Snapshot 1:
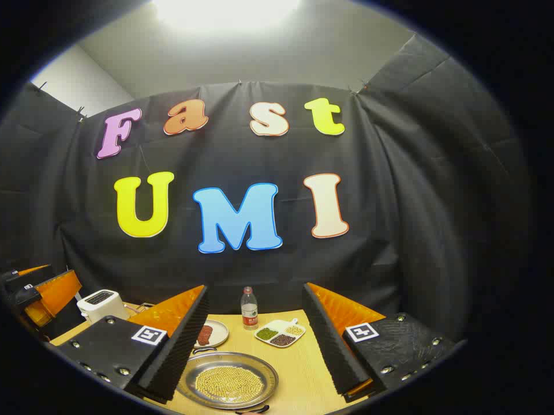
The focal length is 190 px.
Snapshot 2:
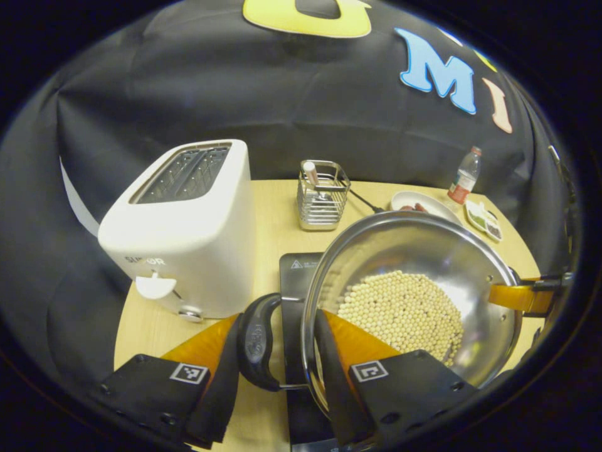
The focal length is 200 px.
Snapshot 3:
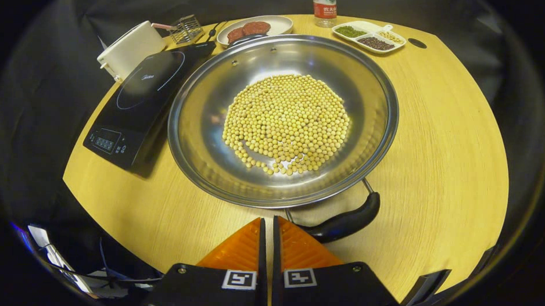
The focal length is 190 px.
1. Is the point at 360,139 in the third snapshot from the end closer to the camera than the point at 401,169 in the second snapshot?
No.
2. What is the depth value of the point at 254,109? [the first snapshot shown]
78.6cm.
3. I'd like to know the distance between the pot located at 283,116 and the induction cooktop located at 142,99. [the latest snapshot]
26.6cm.
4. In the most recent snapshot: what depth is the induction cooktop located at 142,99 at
27.4cm.
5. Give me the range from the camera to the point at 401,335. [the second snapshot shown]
16.9cm.
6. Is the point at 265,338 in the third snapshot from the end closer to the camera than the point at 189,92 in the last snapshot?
No.
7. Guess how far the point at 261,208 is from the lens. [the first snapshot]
73.3cm.
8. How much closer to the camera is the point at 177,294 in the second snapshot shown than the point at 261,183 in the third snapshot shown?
5.1cm.
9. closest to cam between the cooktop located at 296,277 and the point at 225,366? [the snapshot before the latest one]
The point at 225,366.
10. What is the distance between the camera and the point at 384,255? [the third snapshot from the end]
76.1cm.
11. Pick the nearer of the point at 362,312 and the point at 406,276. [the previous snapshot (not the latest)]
The point at 362,312.
